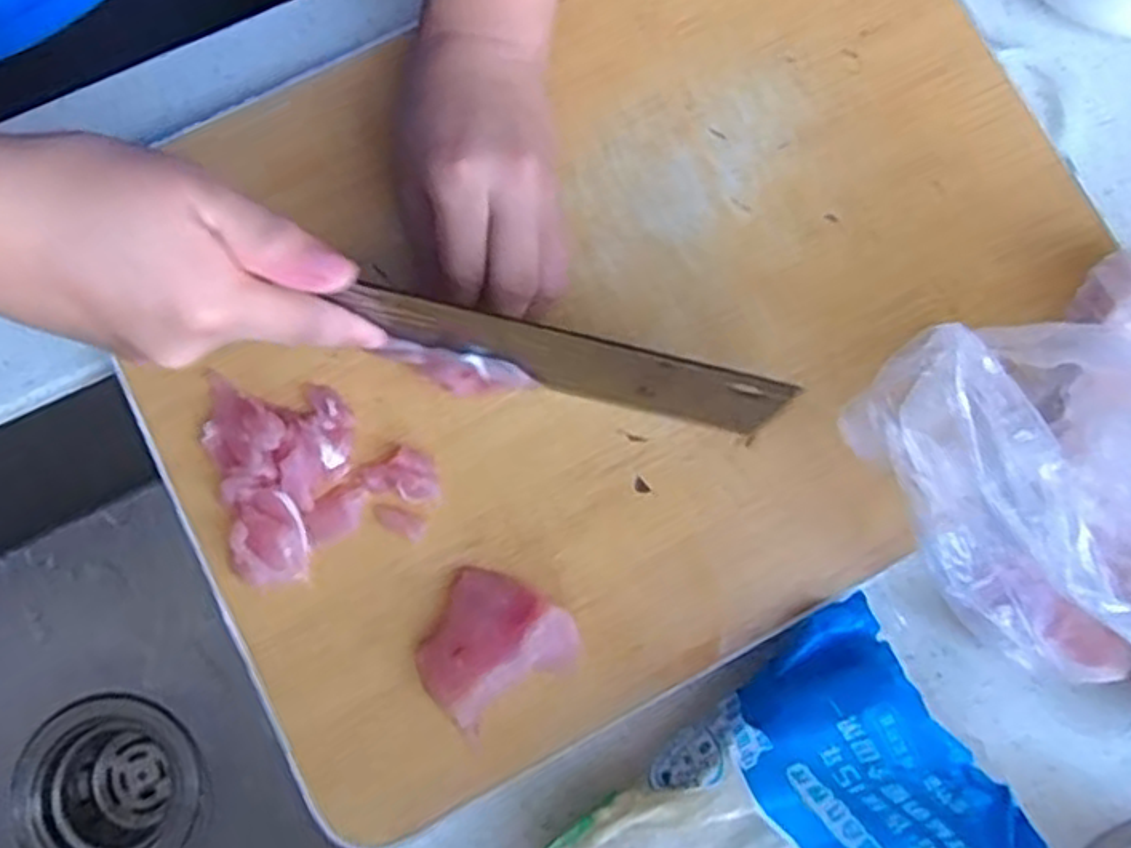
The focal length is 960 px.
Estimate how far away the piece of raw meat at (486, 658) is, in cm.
36.2
